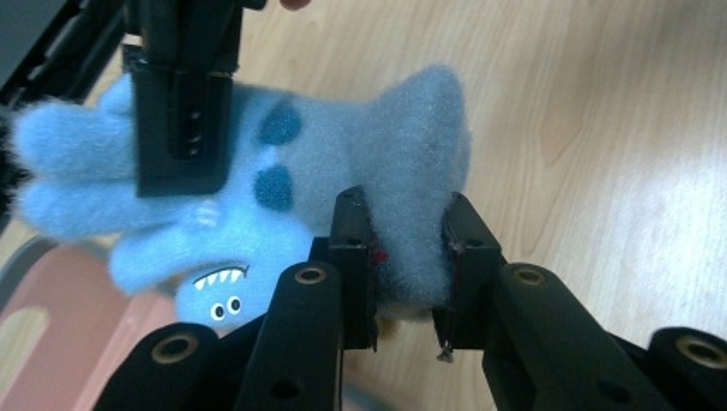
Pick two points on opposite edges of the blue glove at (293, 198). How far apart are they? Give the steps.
Physical size ≈ 11.5 cm
Endpoints: (18, 207), (449, 193)
Size in the image = sqrt((449 - 18)^2 + (207 - 193)^2) = 431 px
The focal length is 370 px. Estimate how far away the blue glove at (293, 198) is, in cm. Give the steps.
Distance = focal length * physical size / size in the image = 370 * 11.5 / 431 = 9.9 cm
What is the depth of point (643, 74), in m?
0.229
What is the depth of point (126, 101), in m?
0.101
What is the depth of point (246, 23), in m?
0.372
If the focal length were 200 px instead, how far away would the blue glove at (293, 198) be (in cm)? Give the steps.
Distance = focal length * physical size / size in the image = 200 * 11.5 / 431 = 5.3 cm
